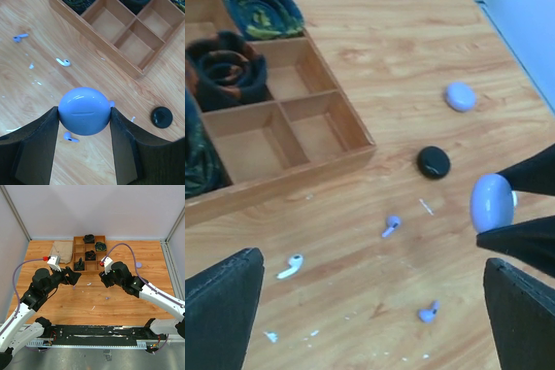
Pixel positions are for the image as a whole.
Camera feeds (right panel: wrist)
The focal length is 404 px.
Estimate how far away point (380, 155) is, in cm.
53.2
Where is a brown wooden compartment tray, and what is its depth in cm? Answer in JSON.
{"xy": [257, 192], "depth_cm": 40.5}
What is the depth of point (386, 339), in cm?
42.4
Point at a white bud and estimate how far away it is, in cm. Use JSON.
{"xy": [294, 266], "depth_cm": 41.3}
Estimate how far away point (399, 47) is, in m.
0.65
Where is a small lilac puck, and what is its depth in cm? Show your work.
Location: (459, 95)
Edge pixels: (444, 97), (476, 97)
Size in the image = 476 - 444 = 32 px
Physical size: about 5.3 cm
Distance from the camera = focal length * physical size / size in the image = 404 * 5.3 / 32 = 66.9 cm
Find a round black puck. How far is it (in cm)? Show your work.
Location: (433, 160)
Edge pixels: (424, 149), (443, 177)
Size in the image = sqrt((443 - 424)^2 + (177 - 149)^2) = 34 px
Physical size: about 4.6 cm
Distance from the camera = focal length * physical size / size in the image = 404 * 4.6 / 34 = 54.7 cm
